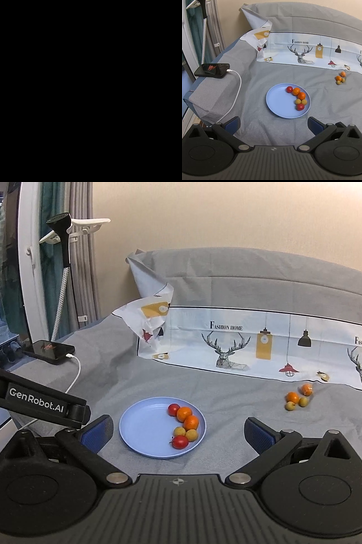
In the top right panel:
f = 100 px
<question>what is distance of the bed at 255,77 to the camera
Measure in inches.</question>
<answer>22.6 in</answer>
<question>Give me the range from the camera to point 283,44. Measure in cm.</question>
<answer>72.1 cm</answer>
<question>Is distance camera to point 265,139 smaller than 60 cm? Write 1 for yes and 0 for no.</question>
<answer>1</answer>
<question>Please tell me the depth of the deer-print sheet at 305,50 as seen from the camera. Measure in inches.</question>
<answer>28.6 in</answer>
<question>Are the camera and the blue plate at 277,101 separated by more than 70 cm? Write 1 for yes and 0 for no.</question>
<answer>0</answer>
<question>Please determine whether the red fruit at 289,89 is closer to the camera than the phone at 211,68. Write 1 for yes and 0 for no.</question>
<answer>0</answer>
